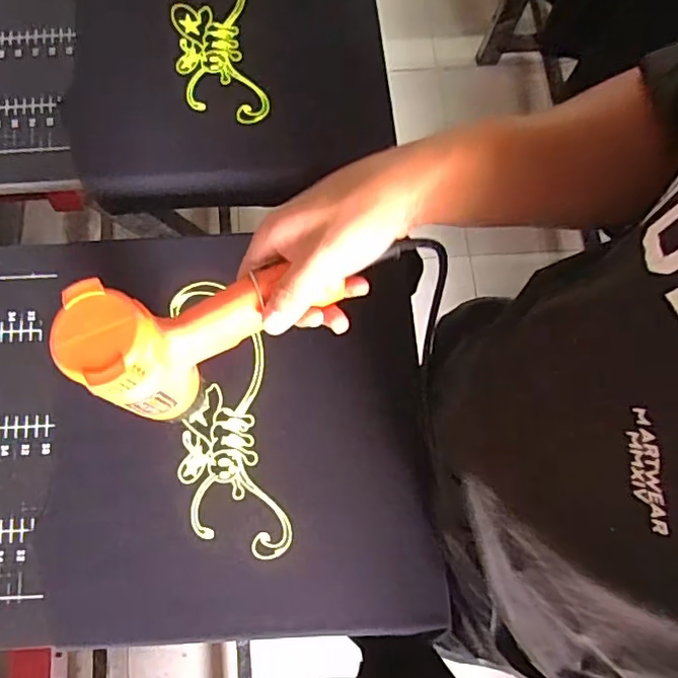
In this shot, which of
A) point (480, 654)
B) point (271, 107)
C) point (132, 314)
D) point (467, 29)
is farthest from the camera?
point (467, 29)

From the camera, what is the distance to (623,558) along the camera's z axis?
0.30 m

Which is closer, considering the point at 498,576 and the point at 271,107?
the point at 498,576

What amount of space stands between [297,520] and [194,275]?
10.82 inches

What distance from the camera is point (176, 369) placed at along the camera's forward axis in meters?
0.39

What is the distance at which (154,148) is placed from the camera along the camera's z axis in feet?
2.16

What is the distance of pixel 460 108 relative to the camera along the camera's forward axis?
205.5 centimetres

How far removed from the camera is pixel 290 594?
19.91 inches

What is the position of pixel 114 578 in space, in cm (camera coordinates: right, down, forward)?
(-20.7, 22.0, 48.6)

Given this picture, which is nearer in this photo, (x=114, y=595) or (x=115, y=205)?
(x=114, y=595)

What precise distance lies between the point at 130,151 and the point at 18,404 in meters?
0.31

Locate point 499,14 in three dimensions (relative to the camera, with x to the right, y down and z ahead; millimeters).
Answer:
(417, -889, 1821)

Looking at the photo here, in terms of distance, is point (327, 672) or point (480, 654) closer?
point (480, 654)

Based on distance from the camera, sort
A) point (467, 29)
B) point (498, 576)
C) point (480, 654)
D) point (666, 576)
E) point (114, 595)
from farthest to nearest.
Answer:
point (467, 29), point (480, 654), point (114, 595), point (498, 576), point (666, 576)

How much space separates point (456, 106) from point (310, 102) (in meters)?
1.46

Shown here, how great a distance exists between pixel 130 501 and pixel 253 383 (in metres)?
0.16

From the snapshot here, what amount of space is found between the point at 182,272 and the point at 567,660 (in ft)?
1.56

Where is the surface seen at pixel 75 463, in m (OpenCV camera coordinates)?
(-0.256, 0.120, 0.517)

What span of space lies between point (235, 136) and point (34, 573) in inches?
20.35

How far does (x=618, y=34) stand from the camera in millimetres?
1198

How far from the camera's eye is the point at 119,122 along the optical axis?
662mm

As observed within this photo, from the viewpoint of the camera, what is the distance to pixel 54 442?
0.52m

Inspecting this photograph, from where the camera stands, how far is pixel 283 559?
1.688 ft
